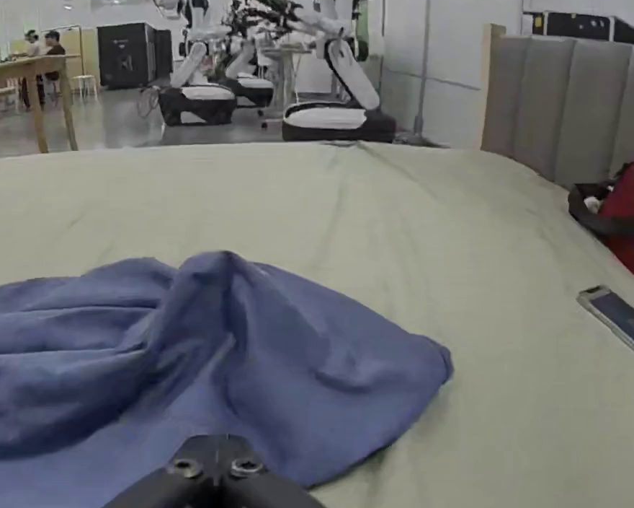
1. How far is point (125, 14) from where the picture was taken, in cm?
About 623.4 centimeters
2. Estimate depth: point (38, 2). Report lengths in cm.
About 557.7 centimeters
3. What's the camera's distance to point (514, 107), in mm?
About 978 millimeters
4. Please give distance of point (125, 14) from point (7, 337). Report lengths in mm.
About 8223 millimeters
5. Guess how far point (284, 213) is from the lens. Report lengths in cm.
About 57.5 centimeters
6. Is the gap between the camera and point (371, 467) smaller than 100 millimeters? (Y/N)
N
